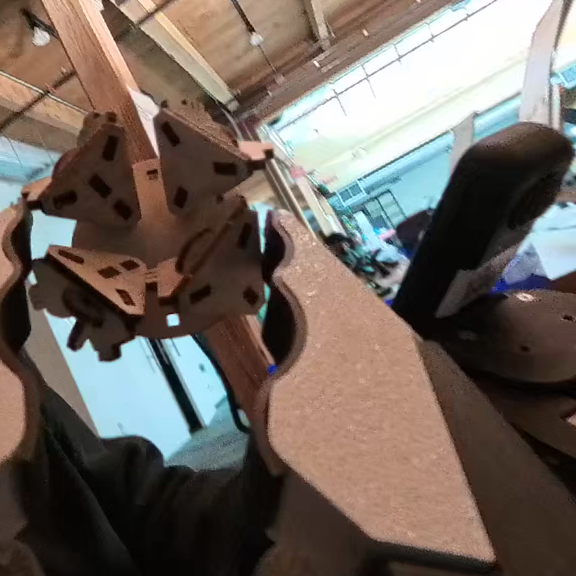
The wooden puzzle assembly located at column 150, row 240 to the spot at pixel column 38, row 39, how far?
Options: 1296 mm | 707 mm | 4353 mm | 2376 mm
4353 mm
How far back from the lens is the wooden puzzle assembly located at column 150, row 240?
Options: 144 mm | 76 mm
144 mm
What is the distance between the camera and the spot at pixel column 438, row 371?
Options: 93 mm | 204 mm
93 mm
I'd like to know the distance between the spot at pixel column 207, row 265 and the spot at pixel column 470, row 507.
Options: 151 mm | 35 mm | 73 mm
73 mm
what depth is the spot at pixel column 552, row 375 at
Options: 242 mm | 498 mm
242 mm
dist the spot at pixel column 438, row 371 to the spot at pixel column 210, row 514?
Options: 337 mm | 593 mm
337 mm
Where along the depth axis is the spot at pixel column 470, row 507, counting from the camera?
Options: 74 mm | 47 mm | 30 mm
74 mm
Quick one: depth of the spot at pixel column 207, row 265?
Options: 127 mm | 64 mm | 255 mm | 510 mm
127 mm
